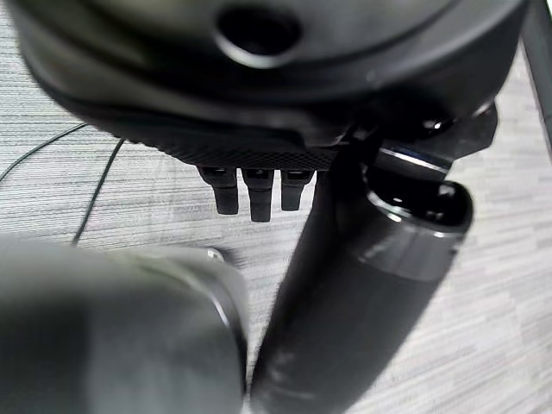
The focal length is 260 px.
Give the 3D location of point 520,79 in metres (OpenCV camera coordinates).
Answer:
(0.934, -0.552, 1.061)

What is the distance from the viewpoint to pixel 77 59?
0.05m

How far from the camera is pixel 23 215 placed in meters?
0.47

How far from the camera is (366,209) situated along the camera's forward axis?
0.06m

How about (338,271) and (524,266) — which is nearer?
(338,271)

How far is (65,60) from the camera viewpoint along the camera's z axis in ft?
0.15

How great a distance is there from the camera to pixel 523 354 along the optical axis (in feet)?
2.96

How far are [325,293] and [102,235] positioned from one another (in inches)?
22.75

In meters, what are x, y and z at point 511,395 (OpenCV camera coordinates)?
(0.731, 0.587, 0.861)

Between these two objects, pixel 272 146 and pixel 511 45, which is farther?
pixel 272 146

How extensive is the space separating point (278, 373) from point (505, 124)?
1283mm

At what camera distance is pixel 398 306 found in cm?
6.2

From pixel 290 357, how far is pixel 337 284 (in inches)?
1.37

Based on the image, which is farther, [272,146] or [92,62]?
[272,146]

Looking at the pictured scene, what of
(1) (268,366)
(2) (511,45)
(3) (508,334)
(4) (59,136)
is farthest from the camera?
(3) (508,334)

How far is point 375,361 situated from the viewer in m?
0.07

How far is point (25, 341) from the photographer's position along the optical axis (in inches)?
5.81

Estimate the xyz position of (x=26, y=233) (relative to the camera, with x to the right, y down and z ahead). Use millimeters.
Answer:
(-469, 29, 471)

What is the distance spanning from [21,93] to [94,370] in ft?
1.90

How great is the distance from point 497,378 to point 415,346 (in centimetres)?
37.2

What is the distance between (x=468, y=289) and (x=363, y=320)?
959mm

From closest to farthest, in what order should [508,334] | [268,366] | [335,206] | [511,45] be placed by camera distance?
1. [511,45]
2. [335,206]
3. [268,366]
4. [508,334]

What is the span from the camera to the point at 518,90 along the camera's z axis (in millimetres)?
1049
